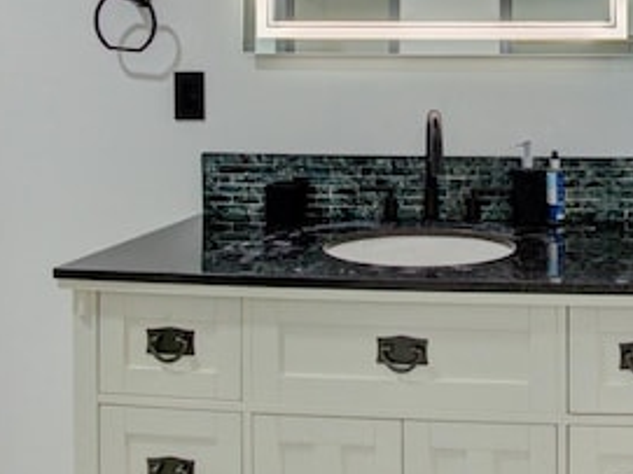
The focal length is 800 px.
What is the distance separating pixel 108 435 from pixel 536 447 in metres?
0.67

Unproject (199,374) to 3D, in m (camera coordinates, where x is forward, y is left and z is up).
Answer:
(1.29, 0.17, -0.22)

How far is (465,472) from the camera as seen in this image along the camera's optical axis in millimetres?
1184

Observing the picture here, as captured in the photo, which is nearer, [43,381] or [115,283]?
[115,283]

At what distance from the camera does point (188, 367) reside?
1300 mm

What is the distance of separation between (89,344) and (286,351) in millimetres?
313

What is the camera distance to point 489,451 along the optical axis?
1.17 metres

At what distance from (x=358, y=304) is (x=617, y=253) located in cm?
49

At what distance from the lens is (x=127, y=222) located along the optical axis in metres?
2.08

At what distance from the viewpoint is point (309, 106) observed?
194 centimetres

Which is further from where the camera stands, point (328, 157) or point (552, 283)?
point (328, 157)

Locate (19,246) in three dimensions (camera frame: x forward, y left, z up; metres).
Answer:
(2.16, 0.71, -0.03)

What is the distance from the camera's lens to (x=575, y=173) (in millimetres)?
1742

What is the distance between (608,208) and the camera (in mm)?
1727

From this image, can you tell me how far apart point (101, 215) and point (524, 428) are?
129 centimetres

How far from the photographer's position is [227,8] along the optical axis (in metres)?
1.99

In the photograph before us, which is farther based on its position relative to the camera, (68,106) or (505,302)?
(68,106)

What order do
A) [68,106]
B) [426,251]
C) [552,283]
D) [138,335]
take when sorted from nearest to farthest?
[552,283], [138,335], [426,251], [68,106]

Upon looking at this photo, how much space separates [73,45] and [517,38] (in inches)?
42.2

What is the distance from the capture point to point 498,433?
45.7 inches

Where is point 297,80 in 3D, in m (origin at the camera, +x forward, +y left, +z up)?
(1.94, 0.03, 0.37)

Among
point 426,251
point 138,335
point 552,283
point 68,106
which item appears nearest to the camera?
point 552,283

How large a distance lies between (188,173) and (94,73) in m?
0.33
